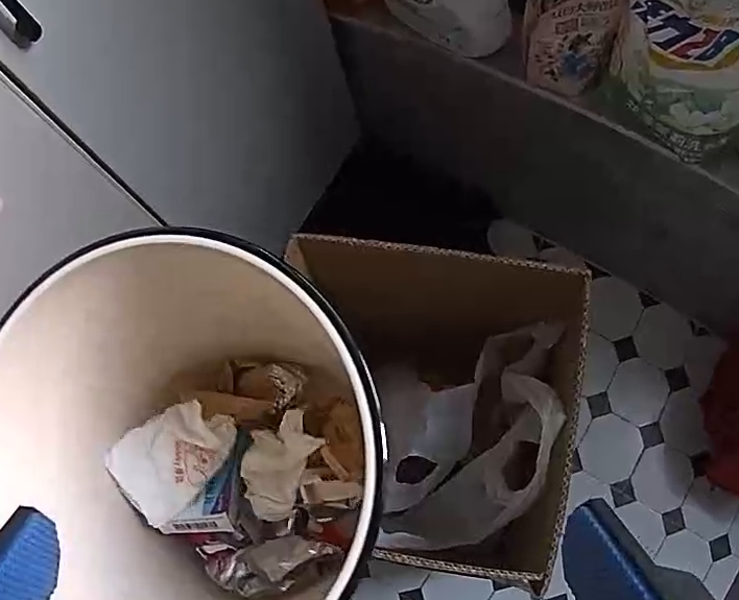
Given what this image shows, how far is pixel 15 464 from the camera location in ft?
1.108

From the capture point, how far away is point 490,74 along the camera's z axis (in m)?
0.700

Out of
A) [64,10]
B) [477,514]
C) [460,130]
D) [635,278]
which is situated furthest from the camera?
[635,278]

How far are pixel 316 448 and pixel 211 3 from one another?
16.13 inches

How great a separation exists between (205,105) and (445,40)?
11.08 inches

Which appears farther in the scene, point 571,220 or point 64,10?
point 571,220

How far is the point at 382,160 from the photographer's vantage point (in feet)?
3.412

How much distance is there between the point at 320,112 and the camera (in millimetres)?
847

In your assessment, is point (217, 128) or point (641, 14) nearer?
point (641, 14)

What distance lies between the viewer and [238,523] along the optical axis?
1.529 feet

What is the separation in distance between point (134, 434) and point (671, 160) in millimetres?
606

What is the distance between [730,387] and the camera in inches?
32.73

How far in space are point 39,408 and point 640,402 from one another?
2.795 feet

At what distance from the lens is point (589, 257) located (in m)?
0.987

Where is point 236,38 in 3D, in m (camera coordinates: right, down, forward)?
(-0.130, -0.267, 0.604)

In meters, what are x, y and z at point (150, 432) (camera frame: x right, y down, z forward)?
(-0.165, 0.100, 0.459)

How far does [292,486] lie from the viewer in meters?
0.481
